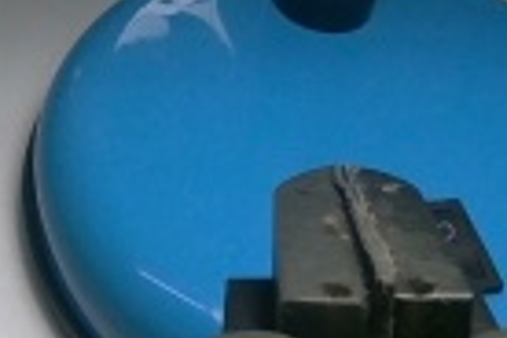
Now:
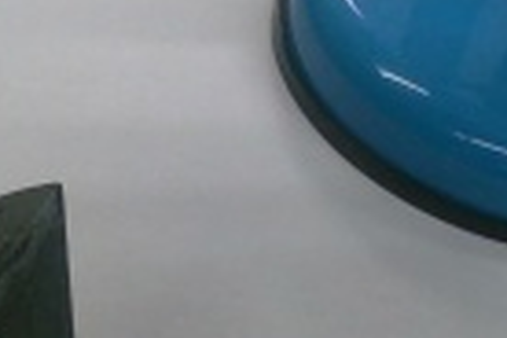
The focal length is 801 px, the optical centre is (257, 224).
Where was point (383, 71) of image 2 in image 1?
[133, 263]
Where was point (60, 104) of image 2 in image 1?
out of view
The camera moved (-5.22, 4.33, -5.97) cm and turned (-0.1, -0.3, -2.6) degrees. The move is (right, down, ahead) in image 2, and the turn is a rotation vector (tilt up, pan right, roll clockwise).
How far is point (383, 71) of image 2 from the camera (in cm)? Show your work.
Same point in image 1: (133, 263)
Lens distortion: small
Corrected for the turn = (133, 263) rotated by (0.1, 0.3, 2.6) degrees = (136, 256)
Parallax in x = 136 - 383 = -247 px
Pixels from centre = 136 - 257 = -121 px
Depth = (focal length * move right - pixels from centre * move ahead) / parallax = (801 * (-5.22) - (-121) * (-5.97)) / (-247) = (-4181.22 - 722.37) / (-247) = -4903.59 / (-247) = 19.9 cm
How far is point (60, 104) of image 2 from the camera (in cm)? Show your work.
Same point in image 1: out of view, so can't triangulate
Depth: about 20.1 cm
